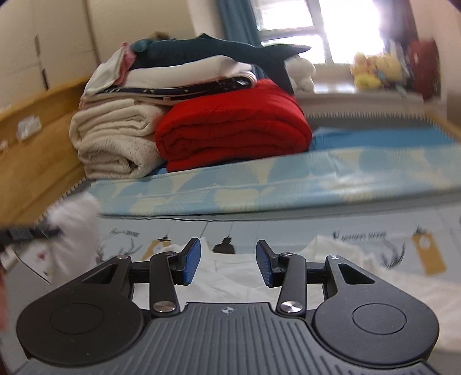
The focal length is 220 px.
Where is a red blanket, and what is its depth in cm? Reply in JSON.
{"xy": [260, 121], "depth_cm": 65.3}
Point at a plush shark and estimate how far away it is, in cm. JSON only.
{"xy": [152, 54], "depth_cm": 80.2}
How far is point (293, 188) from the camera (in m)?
0.566
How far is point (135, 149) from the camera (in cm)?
80.4
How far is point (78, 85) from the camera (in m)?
0.974
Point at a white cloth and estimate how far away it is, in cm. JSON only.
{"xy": [122, 116], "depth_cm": 82.5}
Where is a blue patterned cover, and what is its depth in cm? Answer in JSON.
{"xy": [357, 175], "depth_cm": 54.5}
